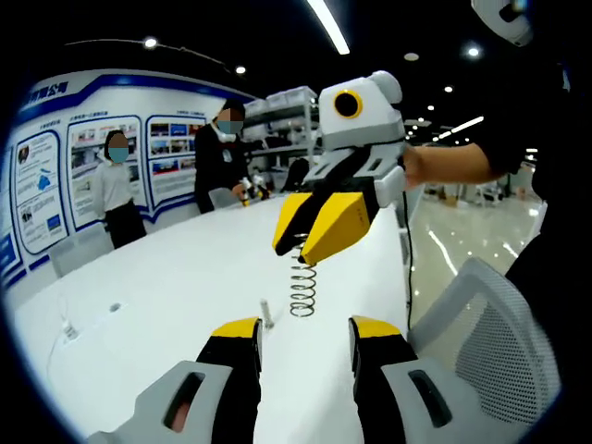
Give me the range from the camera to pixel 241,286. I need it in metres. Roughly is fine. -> Close to 0.43 m.
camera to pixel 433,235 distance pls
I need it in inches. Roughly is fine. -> The depth is 98 in.
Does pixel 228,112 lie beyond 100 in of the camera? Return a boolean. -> False
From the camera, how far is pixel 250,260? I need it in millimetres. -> It's 556 mm away.
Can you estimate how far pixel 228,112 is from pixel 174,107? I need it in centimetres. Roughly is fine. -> That's roughly 144 cm.
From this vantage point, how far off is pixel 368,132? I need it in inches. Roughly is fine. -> Roughly 6 in from the viewpoint.
